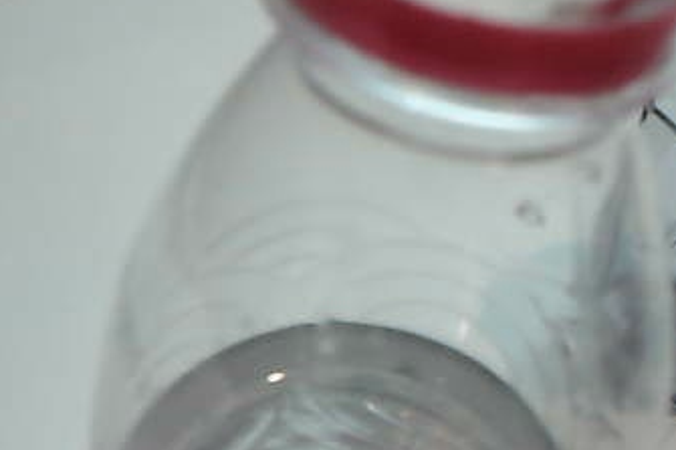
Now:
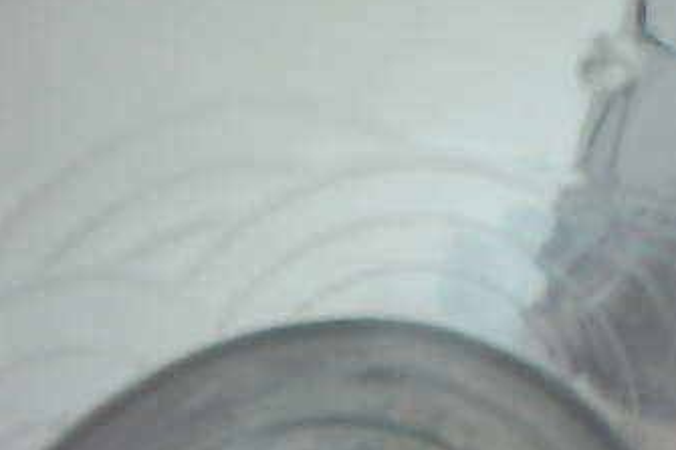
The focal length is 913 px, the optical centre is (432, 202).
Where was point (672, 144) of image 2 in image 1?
out of view
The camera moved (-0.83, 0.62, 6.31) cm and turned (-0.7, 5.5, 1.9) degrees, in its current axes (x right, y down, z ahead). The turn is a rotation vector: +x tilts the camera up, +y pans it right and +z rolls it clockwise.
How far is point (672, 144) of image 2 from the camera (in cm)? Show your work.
Match in image 1: out of view, so can't triangulate
Estimated depth ≈ 20.4 cm
